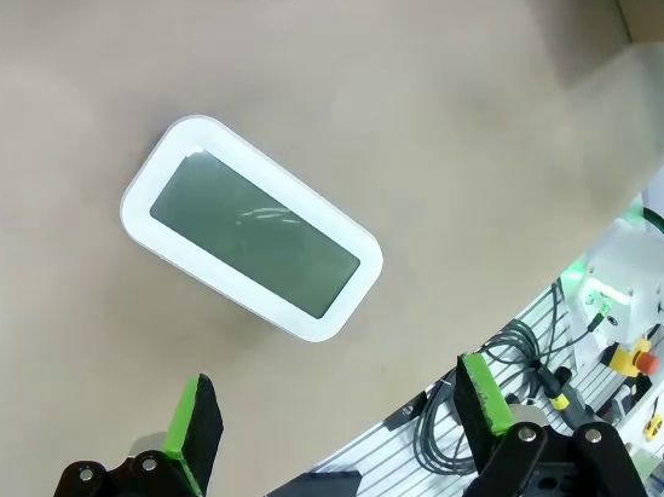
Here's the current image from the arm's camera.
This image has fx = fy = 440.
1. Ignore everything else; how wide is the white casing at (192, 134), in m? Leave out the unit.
0.069
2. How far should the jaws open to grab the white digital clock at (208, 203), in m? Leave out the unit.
0.069
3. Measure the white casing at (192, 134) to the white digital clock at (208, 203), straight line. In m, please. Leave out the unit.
0.034
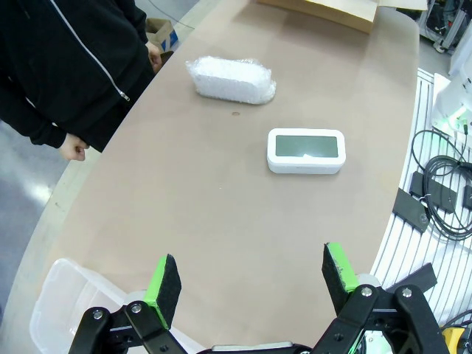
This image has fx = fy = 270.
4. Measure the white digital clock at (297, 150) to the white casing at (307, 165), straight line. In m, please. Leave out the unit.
0.030
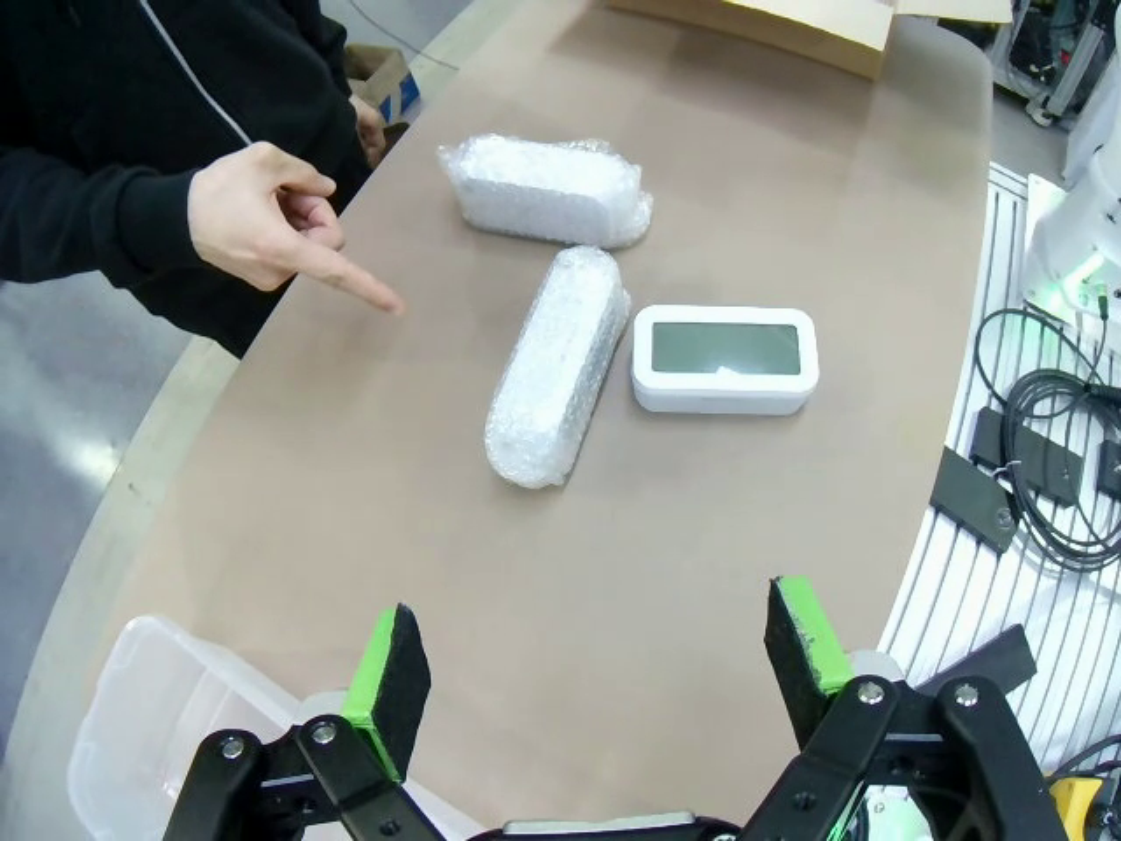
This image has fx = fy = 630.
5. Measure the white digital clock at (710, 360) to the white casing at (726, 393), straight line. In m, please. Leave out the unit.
0.027
